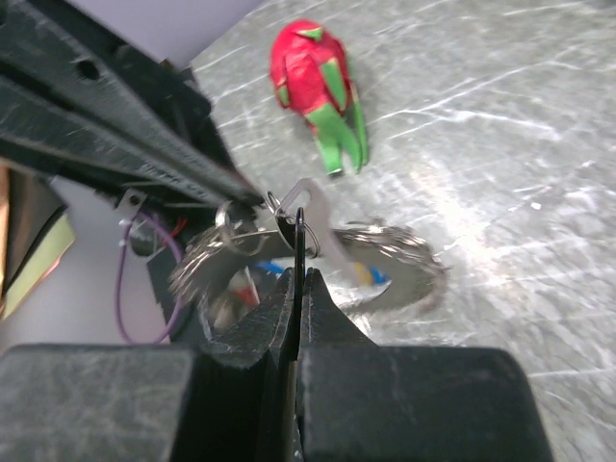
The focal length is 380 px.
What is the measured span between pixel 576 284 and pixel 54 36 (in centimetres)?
37.0

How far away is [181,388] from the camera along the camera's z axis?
3.2 cm

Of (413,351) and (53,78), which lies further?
(53,78)

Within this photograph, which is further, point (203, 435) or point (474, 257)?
point (474, 257)

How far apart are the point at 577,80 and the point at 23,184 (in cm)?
86.5

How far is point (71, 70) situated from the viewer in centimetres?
14.0

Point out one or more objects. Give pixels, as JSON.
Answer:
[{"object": "thin dark key", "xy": [300, 245]}, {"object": "blurred keyring", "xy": [385, 252]}]

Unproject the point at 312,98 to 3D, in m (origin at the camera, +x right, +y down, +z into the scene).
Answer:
(-0.003, -0.141, 0.408)

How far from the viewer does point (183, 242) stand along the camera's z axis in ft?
1.61

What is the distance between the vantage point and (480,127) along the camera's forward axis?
383mm

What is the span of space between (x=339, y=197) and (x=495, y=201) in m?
0.16

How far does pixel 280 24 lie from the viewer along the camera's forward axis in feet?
1.87

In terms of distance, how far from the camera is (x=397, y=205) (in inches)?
15.49

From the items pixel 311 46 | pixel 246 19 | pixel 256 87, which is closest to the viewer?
pixel 311 46

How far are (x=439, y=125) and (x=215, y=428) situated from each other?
1.353 ft

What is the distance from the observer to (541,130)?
0.36 meters

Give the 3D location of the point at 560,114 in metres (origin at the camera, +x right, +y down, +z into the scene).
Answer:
(0.232, -0.109, 0.354)

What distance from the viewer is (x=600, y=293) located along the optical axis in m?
0.30
